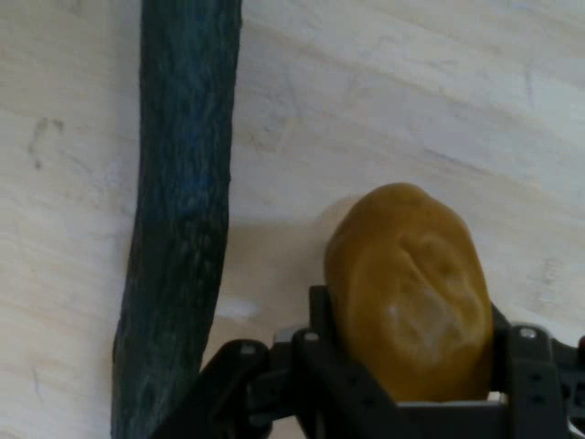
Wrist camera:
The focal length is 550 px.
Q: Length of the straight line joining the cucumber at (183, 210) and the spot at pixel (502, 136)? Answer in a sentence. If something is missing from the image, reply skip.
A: In the real scene, the cucumber at (183, 210) and the spot at pixel (502, 136) are separated by 139 millimeters, point to point.
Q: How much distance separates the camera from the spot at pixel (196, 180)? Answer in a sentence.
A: The camera is separated from the spot at pixel (196, 180) by 198 millimeters.
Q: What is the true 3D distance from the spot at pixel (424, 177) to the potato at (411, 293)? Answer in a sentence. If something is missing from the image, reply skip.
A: The estimated distance from the potato at (411, 293) to the spot at pixel (424, 177) is 107 millimeters.
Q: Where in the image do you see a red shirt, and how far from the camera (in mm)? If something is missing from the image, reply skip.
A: skip
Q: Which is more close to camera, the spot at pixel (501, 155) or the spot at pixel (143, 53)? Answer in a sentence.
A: In the comparison between the spot at pixel (501, 155) and the spot at pixel (143, 53), the closer to the camera is the spot at pixel (143, 53).
